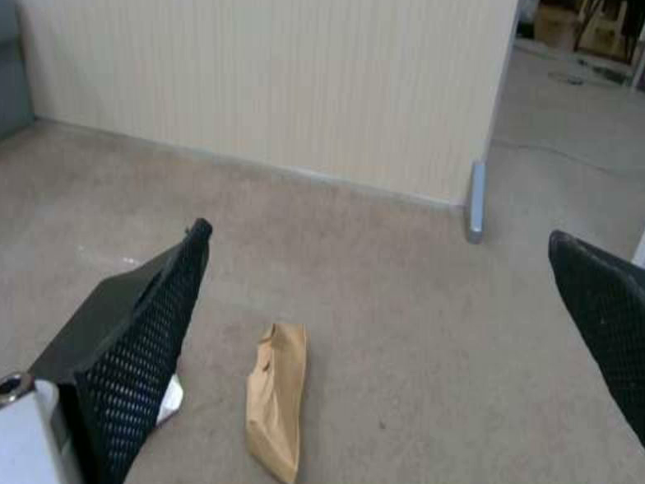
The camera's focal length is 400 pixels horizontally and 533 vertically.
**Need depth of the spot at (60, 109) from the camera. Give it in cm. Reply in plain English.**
From where the picture was taken, the spot at (60, 109) is about 115.8 cm away.

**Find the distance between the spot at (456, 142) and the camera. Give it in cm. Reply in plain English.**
The distance between the lens and the spot at (456, 142) is 103.4 cm.

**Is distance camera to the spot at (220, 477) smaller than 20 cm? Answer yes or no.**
no

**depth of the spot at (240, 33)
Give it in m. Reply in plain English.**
From the lens, the spot at (240, 33) is about 1.016 m away.

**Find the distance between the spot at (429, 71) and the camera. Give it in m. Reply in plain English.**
The spot at (429, 71) lies at roughly 0.982 m from the camera.

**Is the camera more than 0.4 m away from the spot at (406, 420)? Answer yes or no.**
yes

